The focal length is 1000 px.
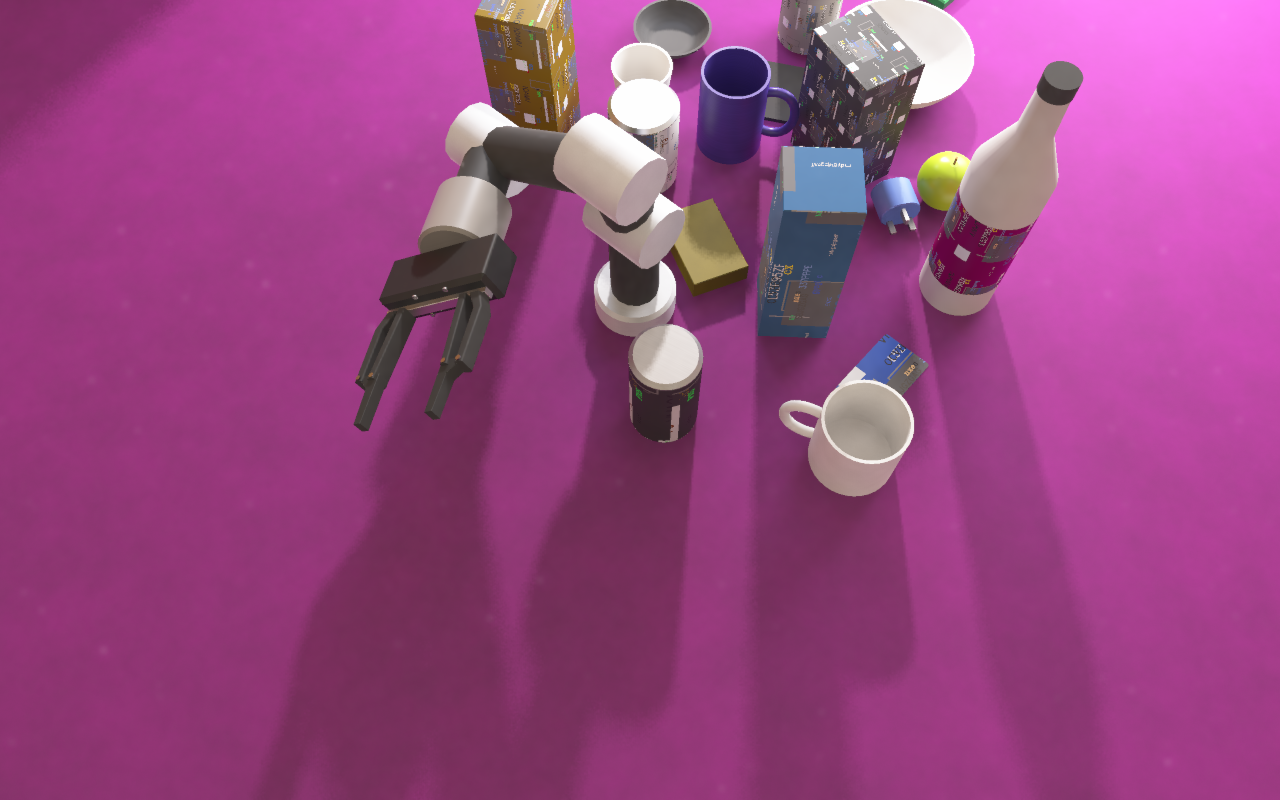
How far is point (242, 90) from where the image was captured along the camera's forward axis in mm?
1169

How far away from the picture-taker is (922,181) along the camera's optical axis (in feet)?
3.483

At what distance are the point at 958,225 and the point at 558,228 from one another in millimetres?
414

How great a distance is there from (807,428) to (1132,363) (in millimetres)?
347

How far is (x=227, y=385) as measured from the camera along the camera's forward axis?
3.282ft

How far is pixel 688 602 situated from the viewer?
902 mm

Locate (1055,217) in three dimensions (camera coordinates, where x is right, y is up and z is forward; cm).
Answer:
(45.1, 19.8, 108.5)

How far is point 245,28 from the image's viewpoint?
3.977 ft

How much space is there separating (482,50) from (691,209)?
0.265 m

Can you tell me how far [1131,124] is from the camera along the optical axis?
3.743ft

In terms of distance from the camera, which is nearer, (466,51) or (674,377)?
(674,377)

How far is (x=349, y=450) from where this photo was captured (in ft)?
3.179

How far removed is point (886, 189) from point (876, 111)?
10.0 centimetres

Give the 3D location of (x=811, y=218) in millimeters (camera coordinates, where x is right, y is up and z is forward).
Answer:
(144, 152, 840)

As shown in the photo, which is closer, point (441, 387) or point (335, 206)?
point (441, 387)

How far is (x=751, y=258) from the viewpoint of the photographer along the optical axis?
1.064 metres
